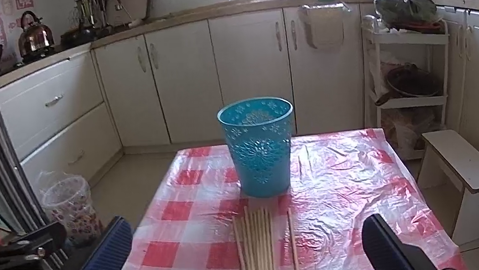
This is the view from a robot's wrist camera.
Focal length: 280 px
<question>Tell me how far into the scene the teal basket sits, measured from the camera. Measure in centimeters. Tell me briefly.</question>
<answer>The distance between the lens and the teal basket is 45.1 cm.</answer>
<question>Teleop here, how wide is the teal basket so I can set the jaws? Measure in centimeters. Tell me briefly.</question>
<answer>From the image, the width of the teal basket is estimated at 11.0 cm.</answer>
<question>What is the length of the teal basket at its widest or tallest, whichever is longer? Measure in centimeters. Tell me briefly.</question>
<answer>The longest side of the teal basket is approximately 19.4 cm.</answer>
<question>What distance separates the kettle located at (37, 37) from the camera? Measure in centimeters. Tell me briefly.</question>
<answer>The estimated depth of the kettle located at (37, 37) from the camera is 121.4 cm.</answer>
